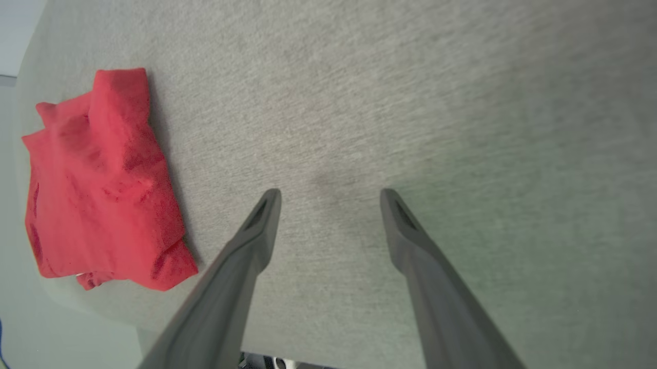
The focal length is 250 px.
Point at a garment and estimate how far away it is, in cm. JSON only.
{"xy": [105, 227], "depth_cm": 18.7}
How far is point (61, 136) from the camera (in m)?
0.174
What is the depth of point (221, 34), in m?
0.138
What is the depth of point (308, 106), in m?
0.121
